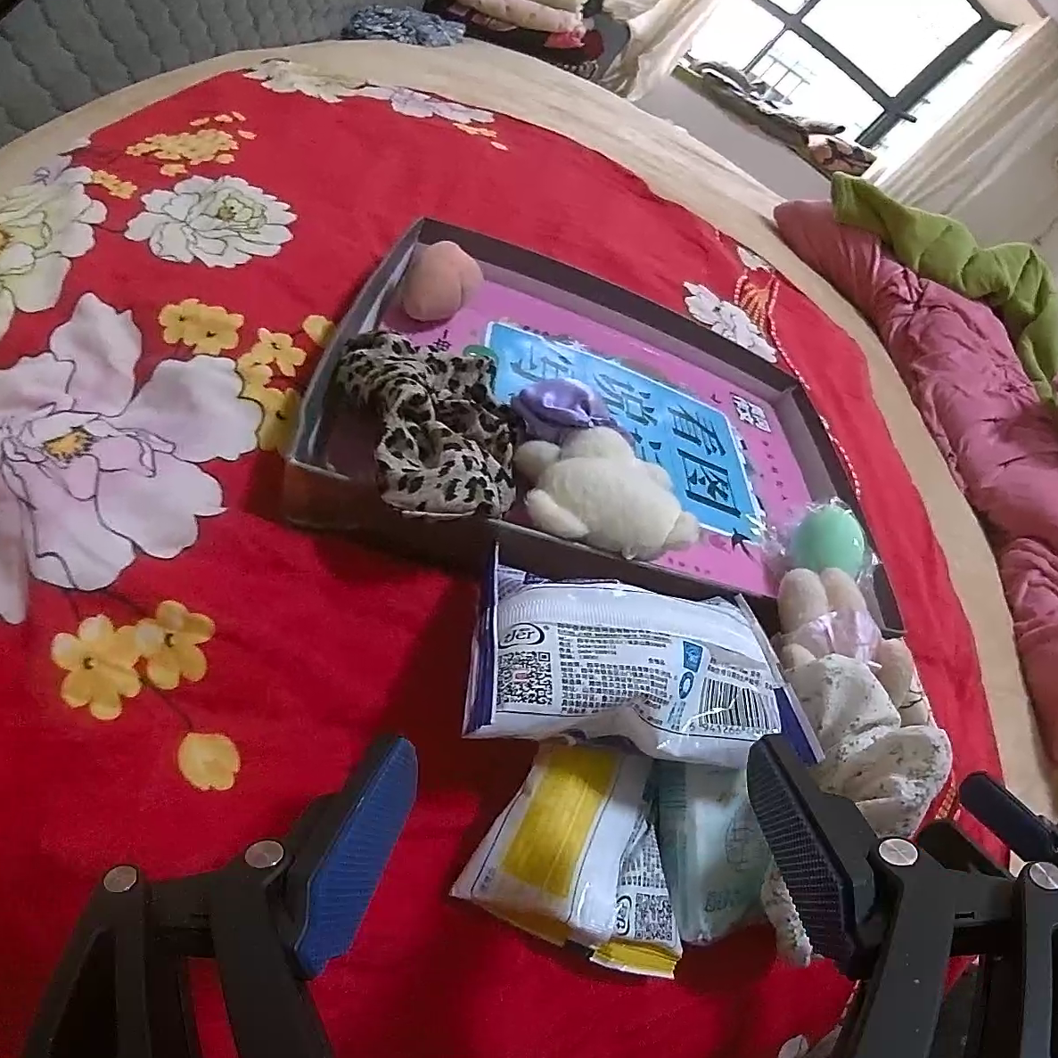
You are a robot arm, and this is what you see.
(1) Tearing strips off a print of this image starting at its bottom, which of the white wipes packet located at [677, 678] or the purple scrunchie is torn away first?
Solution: The white wipes packet.
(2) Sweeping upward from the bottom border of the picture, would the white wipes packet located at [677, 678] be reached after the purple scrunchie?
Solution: No.
